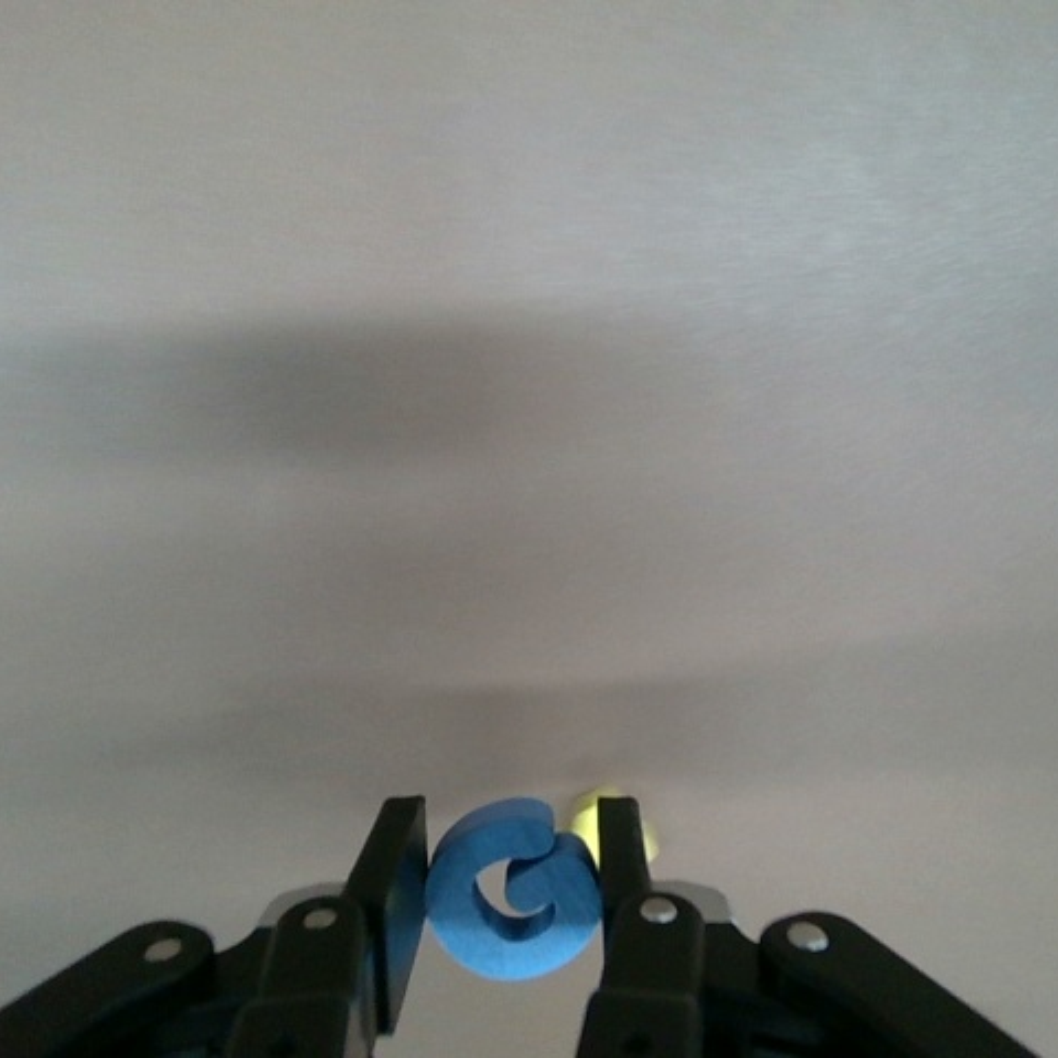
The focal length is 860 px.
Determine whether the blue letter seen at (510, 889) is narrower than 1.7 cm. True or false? false
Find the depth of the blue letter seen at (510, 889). about 15 cm
